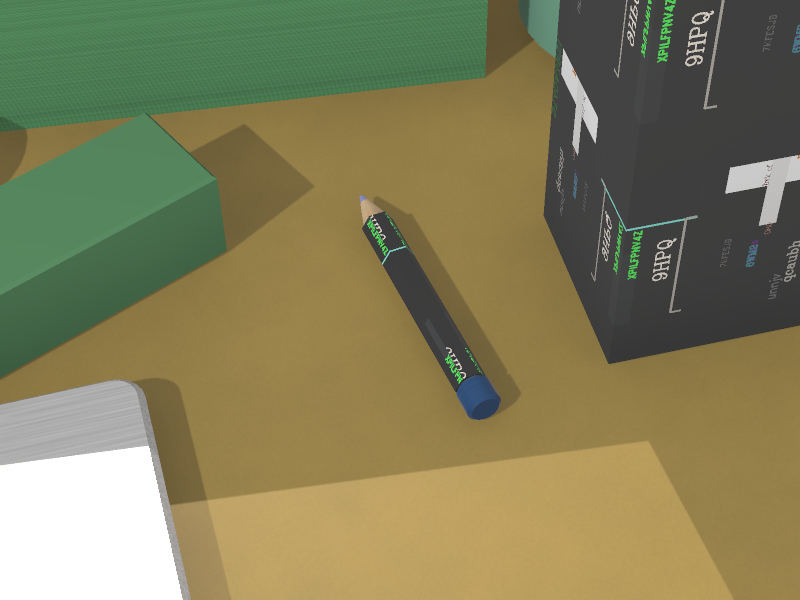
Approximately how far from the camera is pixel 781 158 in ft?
1.34

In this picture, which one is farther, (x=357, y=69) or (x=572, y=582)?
(x=357, y=69)

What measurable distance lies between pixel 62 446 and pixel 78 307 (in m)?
0.05

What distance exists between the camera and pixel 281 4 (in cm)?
50.5

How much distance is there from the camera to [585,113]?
16.96 inches

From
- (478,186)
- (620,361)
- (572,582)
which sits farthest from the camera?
(478,186)

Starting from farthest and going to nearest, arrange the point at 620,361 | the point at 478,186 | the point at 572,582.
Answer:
the point at 478,186, the point at 620,361, the point at 572,582

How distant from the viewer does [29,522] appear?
40.8 cm

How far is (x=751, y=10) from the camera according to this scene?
369mm

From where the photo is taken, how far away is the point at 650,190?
1.332ft

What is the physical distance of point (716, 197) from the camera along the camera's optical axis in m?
0.41

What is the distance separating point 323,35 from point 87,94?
0.08 metres

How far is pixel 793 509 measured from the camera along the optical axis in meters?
0.42

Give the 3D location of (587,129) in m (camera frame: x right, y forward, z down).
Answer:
(0.051, 0.432, -0.046)

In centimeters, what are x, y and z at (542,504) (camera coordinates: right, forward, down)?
(3.8, 42.4, 5.4)

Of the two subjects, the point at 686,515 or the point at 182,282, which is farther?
the point at 182,282

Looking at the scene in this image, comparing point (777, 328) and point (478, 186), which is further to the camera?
point (478, 186)

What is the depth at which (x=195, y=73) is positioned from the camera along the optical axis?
52.0cm

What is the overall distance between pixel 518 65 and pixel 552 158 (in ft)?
0.27

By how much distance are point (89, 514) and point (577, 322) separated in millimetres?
151

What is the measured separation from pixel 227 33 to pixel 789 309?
0.641 feet

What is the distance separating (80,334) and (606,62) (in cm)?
17.3

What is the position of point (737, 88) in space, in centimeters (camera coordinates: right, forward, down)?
(8.2, 38.7, -5.1)
